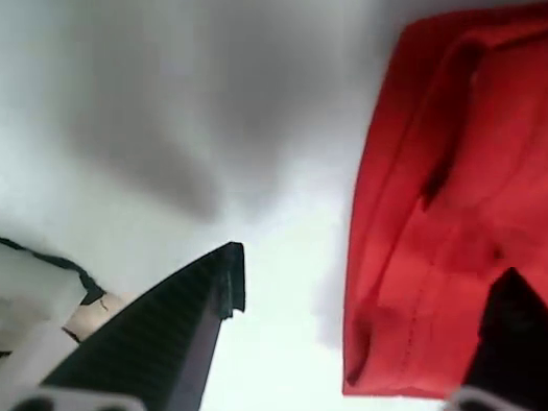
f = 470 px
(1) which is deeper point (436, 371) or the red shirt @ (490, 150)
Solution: Point (436, 371)
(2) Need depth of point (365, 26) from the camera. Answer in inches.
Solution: Approximately 3.8 in
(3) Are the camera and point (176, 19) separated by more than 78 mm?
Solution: Yes
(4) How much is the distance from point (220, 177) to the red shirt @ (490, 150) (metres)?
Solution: Approximately 0.064 m
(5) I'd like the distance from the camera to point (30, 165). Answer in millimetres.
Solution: Approximately 129 mm
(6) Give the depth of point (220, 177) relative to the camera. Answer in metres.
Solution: Approximately 0.122 m
